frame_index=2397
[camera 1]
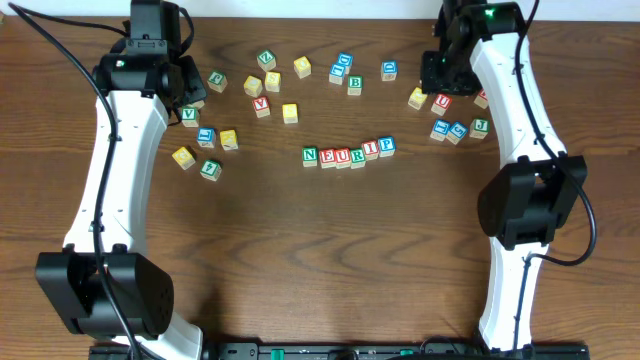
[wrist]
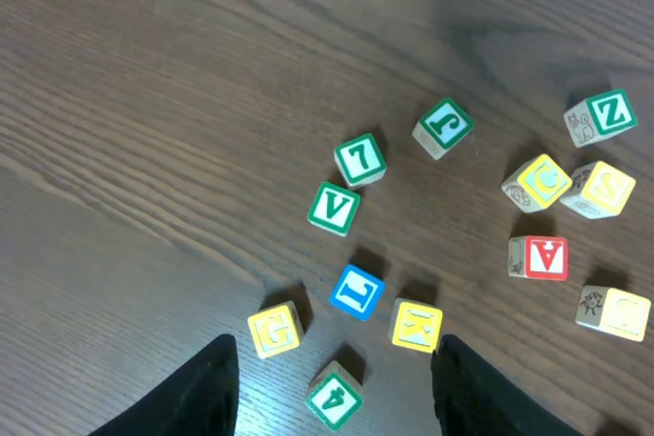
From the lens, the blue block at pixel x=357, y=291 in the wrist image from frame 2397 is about 0.272 metres away.
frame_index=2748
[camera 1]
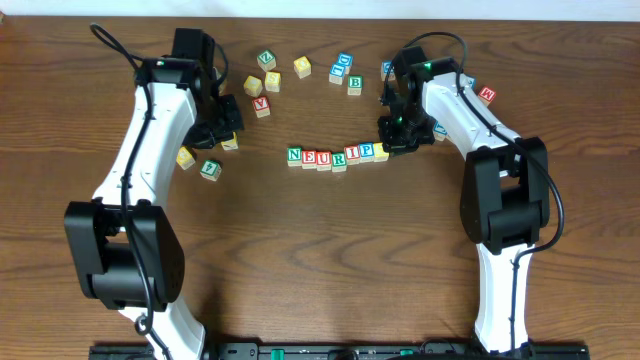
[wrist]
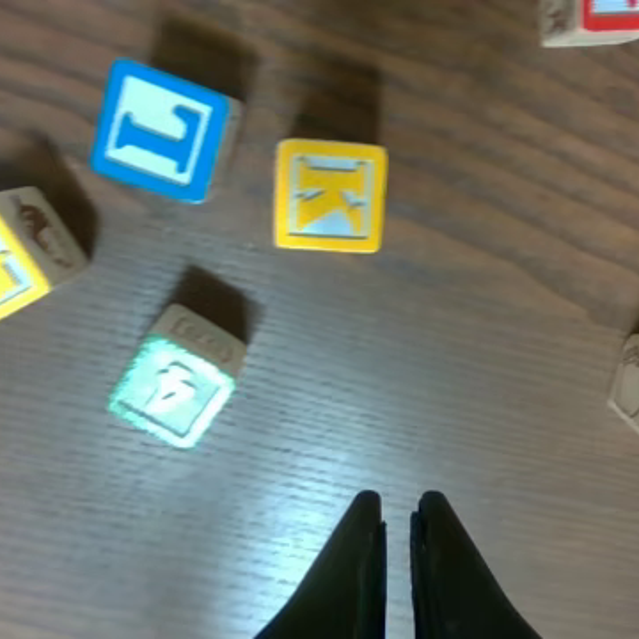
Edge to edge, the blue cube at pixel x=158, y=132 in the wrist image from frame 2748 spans 0.032 metres.
